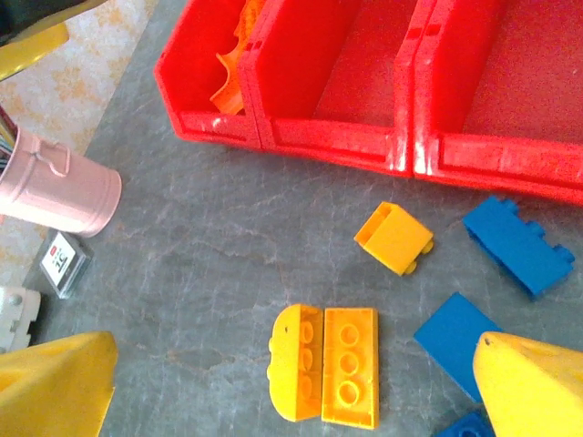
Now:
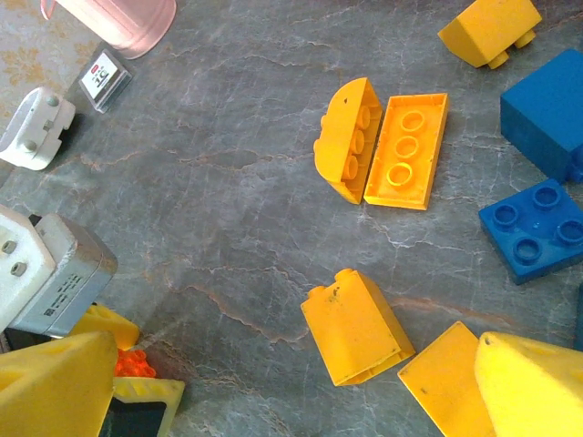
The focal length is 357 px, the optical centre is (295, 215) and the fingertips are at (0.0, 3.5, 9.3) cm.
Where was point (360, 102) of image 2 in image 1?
[299, 332]
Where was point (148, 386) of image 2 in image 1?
out of view
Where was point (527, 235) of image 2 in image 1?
out of view
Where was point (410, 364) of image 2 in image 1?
out of view
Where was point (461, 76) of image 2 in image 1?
[382, 276]
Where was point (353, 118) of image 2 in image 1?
[296, 349]
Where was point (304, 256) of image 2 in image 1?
out of view
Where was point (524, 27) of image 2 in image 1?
[422, 244]
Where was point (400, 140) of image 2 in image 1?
[342, 356]
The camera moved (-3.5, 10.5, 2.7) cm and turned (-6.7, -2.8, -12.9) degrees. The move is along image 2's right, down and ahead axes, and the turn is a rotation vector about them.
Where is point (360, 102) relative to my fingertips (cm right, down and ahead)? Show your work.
In image 1: (299, 332)
Lens distortion: small
With the camera's turn undone = (299, 332) rotated by (6.7, 2.8, 12.9) degrees = (295, 288)
Parallax in y = 288 - 102 = 186 px
Pixels from centre = 288 - 215 = 73 px
Depth = (focal length * move down - pixels from centre * move ahead) / parallax = (357 * 10.5 - 73 * 2.7) / 186 = (3748.5 - 197.1) / 186 = 3551.4 / 186 = 19.1 cm
Right of the camera = (x - centre x) * depth / focal length = (360 - 295) * 19.1 / 357 = 3.5 cm
Down from the camera = (y - centre y) * depth / focal length = (102 - 215) * 19.1 / 357 = -6.0 cm
From the fingertips = (right, down, depth) - fingertips = (3.5, -6.0, 19.1) - (0.0, 3.5, 9.3) = (3.5, -9.5, 9.8) cm
If I closed now, would that point be between the fingertips? no
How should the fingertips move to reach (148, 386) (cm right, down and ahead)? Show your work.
In image 1: out of view, so can't triangulate
Estimated depth ~ 18.9 cm
Right of the camera ~ -7.9 cm
Down from the camera ~ 9.2 cm
From the fingertips = (right, down, depth) - fingertips = (-7.9, 9.2, 18.9) - (0.0, 3.5, 9.3) = (-7.9, 5.7, 9.6) cm
If I closed now, would that point be between the fingertips? no
